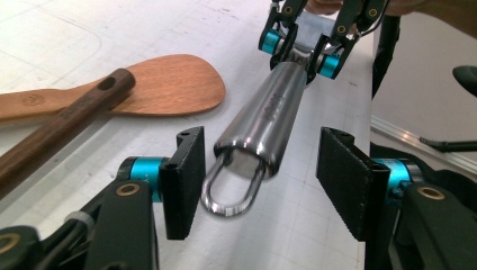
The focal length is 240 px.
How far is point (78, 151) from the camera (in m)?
0.171
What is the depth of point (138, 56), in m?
0.242
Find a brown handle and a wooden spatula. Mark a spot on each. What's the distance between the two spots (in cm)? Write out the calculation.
Brown handle: at (20, 161), depth ≈ 13.6 cm
Wooden spatula: at (179, 88), depth ≈ 21.4 cm
Gap in the image plane ≈ 9.0 cm
Depth gap = 21.4 - 13.6 = 7.8 cm
Total distance = sqrt(gap in the image plane^2 + depth gap^2) = sqrt(9.0^2 + 7.8^2) = 11.9 cm
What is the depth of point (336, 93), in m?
0.267
